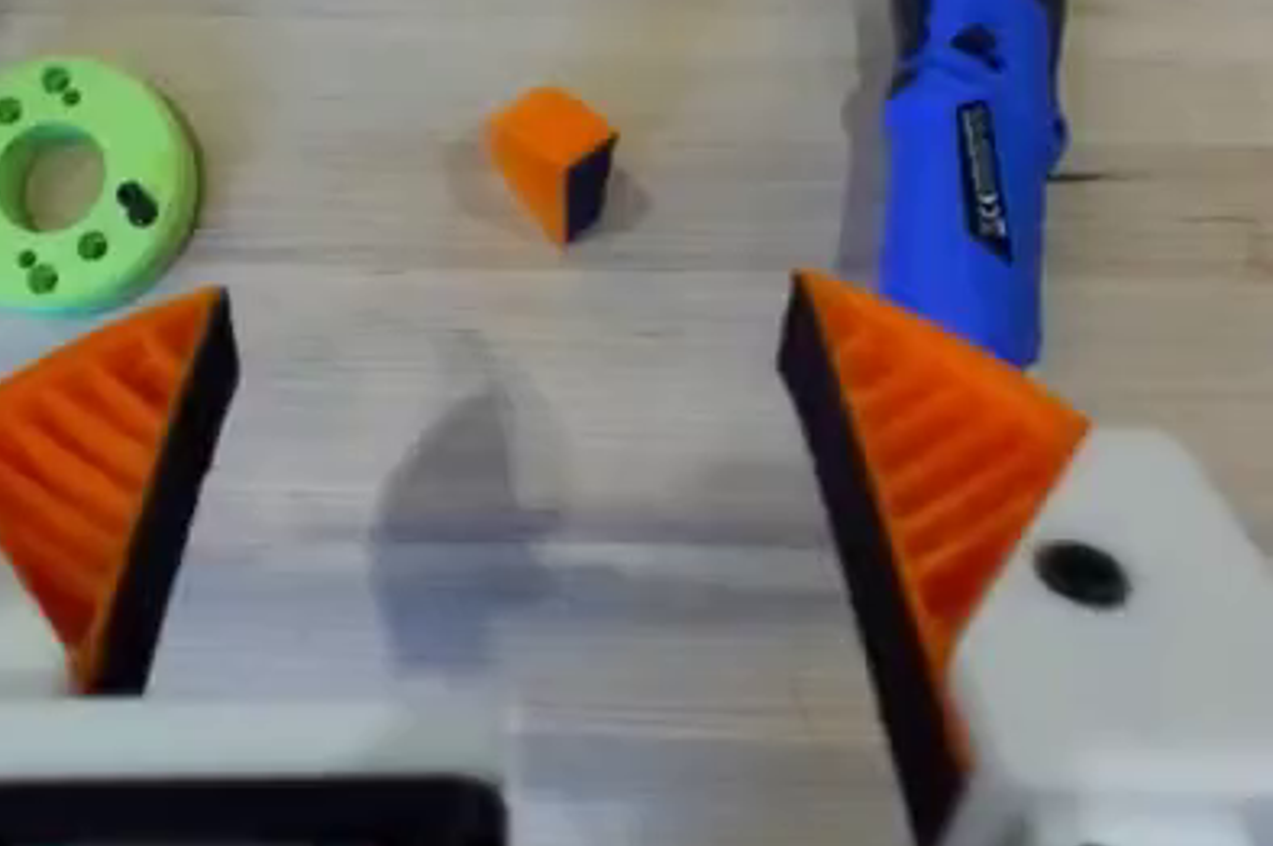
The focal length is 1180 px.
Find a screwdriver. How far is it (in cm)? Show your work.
Location: (980, 72)
Opposite edges: (894, 83), (1059, 91)
Size in pixels = √((1059 − 894)² + (91 − 83)²) = 165 px
True size ≈ 5.0 cm
Distance = focal length × true size / size in pixels = 1180 × 5.0 / 165 = 35.8 cm
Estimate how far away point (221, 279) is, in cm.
40.1
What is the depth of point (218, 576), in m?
0.379
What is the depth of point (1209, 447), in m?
0.376
